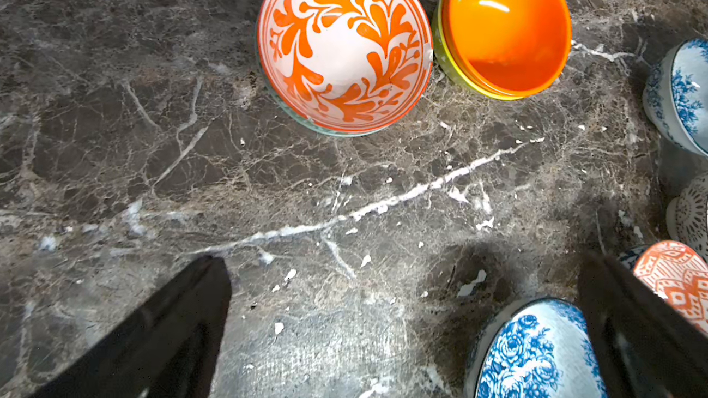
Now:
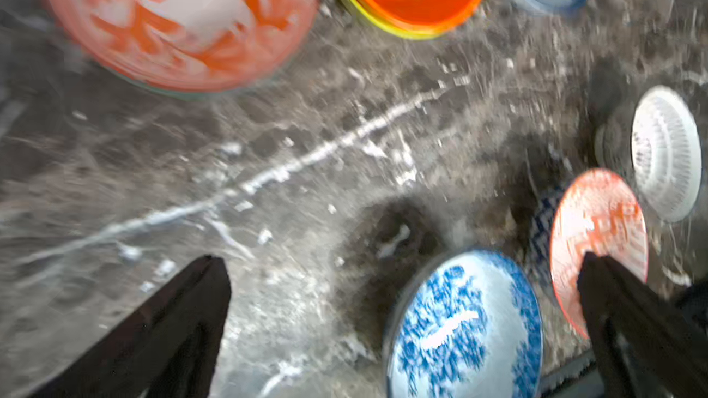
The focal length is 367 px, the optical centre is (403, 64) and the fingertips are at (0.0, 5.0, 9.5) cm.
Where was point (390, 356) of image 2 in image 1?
[470, 393]
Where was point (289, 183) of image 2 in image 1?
[387, 215]
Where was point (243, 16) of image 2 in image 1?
[368, 73]
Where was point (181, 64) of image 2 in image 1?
[325, 108]
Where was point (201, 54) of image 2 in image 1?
[337, 101]
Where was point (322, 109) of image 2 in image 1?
[417, 153]
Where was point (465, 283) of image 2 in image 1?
[537, 333]
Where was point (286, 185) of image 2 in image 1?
[385, 217]
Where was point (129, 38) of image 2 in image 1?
[293, 86]
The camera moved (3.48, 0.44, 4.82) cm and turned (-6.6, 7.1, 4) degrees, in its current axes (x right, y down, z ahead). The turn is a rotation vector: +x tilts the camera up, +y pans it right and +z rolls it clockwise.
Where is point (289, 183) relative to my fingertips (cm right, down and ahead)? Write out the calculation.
In image 1: (387, 215)
Lens distortion: small
Corrected for the turn = (387, 215) rotated by (6.6, -7.1, -4) degrees = (351, 171)
Disparity in x = 351 - 289 = 62 px
Pixels from centre = 351 - 403 = -52 px
Depth = (focal length * move right - pixels from centre * move ahead) / disparity = (367 * 3.48 - (-52) * 4.82) / 62 = (1277.16 - (-250.64)) / 62 = 1527.8 / 62 = 24.6 cm
Right of the camera ~ -7.7 cm
Down from the camera ~ 7.5 cm
Offset = (right, down, depth) - fingertips = (-7.7, 7.5, 24.6) - (0.0, 5.0, 9.5) = (-7.7, 2.5, 15.1) cm
Would the fingertips close on that exact spot? no
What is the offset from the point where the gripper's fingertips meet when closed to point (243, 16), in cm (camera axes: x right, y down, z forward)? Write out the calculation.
In image 1: (368, 73)
Lens distortion: small
Corrected for the turn = (368, 73) rotated by (6.6, -7.1, -4) degrees = (320, 34)
Disparity in x = 320 - 243 = 77 px
Pixels from centre = 320 - 403 = -83 px
Depth = (focal length * move right - pixels from centre * move ahead) / disparity = (367 * 3.48 - (-83) * 4.82) / 77 = (1277.16 - (-400.06)) / 77 = 1677.22 / 77 = 21.8 cm
Right of the camera ~ -9.5 cm
Down from the camera ~ -2.7 cm
Offset = (right, down, depth) - fingertips = (-9.5, -2.7, 21.8) - (0.0, 5.0, 9.5) = (-9.5, -7.7, 12.3) cm
Would the fingertips close on that exact spot? no
